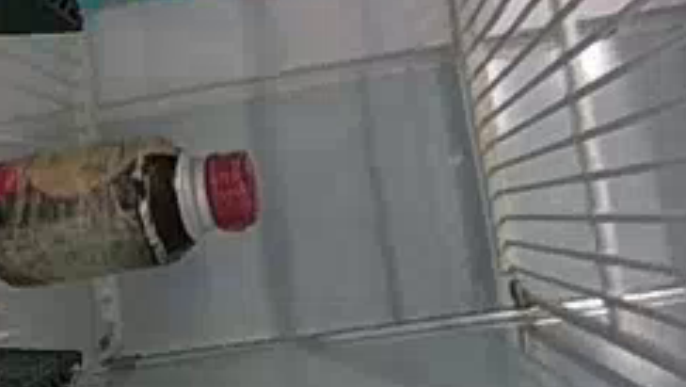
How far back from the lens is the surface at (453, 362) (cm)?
30.7cm
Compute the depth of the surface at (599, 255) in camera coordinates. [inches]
10.2in
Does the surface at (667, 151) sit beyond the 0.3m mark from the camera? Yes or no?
yes
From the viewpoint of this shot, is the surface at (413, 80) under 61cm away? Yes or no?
yes
